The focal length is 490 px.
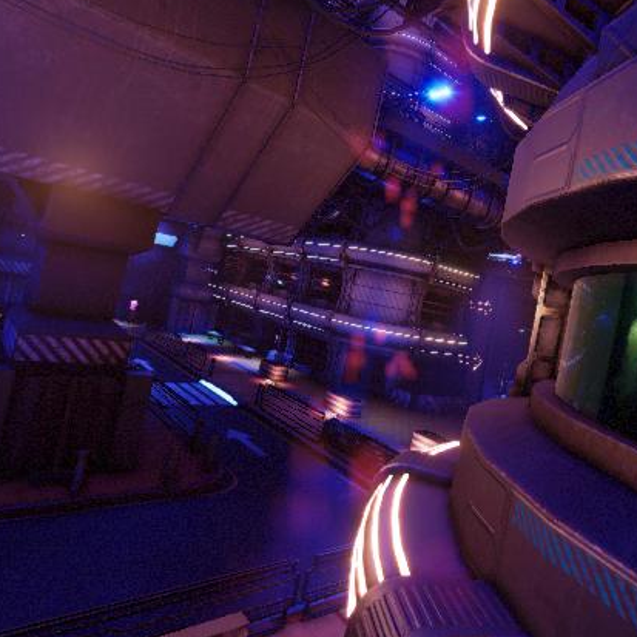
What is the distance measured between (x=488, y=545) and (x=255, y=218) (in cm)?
1434

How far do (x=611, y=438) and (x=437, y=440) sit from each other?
62.0 ft

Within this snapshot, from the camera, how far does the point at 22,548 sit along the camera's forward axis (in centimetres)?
1147

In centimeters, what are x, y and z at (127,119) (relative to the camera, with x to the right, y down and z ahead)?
(-458, -492, 1240)

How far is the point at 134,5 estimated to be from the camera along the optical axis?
10583 millimetres

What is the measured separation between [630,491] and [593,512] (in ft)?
1.10

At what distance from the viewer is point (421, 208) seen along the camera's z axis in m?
21.2

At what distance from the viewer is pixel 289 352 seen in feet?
120

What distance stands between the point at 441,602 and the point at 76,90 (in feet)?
41.6

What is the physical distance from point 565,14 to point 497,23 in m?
0.86

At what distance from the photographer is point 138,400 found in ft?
50.0

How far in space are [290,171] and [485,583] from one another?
13624 millimetres

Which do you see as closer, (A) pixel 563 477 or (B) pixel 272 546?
(A) pixel 563 477

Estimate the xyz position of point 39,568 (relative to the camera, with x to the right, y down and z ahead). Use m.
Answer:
(-5.25, 4.73, 10.90)

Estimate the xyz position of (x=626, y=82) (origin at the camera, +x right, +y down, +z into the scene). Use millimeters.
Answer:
(1576, -1206, 2228)

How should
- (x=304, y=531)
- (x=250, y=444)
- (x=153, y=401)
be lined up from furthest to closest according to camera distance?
(x=153, y=401), (x=250, y=444), (x=304, y=531)

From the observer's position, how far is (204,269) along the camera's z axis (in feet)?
143

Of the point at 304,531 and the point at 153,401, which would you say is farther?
the point at 153,401

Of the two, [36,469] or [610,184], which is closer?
[610,184]

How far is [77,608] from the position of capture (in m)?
9.94

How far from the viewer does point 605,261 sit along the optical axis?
9.84 ft

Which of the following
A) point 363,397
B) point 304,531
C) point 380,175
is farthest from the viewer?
point 363,397

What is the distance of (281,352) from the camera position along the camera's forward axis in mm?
35664
